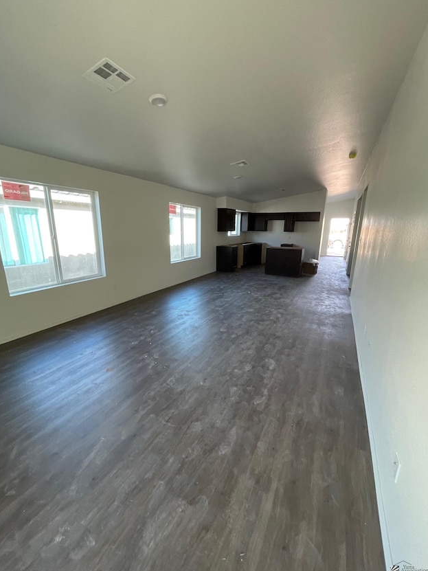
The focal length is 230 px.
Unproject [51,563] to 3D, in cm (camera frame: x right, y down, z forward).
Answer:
(-76, 130, 106)

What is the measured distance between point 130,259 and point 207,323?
2.26 meters

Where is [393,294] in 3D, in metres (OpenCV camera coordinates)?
(1.28, 0.06, 1.63)

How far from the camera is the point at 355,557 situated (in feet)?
3.60

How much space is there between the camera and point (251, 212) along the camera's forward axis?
9.81 m

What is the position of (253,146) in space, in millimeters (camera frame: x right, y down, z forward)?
(621, -2211, 3629)

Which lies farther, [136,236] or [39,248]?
[136,236]

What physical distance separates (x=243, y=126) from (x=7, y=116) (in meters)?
2.54

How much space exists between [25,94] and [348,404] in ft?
13.1

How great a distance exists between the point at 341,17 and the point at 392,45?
1.82 feet

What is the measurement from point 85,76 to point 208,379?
2920 millimetres

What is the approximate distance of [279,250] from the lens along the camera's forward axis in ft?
24.3

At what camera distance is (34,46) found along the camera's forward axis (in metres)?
1.58

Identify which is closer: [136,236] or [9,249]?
[9,249]

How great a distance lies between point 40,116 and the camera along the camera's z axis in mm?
2323

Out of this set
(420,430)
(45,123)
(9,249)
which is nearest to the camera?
(420,430)

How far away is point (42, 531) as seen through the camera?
118 centimetres

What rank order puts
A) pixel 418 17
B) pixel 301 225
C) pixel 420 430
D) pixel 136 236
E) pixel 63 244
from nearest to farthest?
pixel 420 430
pixel 418 17
pixel 63 244
pixel 136 236
pixel 301 225

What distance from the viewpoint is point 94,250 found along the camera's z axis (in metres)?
4.17

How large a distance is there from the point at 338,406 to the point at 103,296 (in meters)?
4.06

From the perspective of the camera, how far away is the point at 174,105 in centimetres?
235

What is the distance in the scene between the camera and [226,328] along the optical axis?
11.9ft
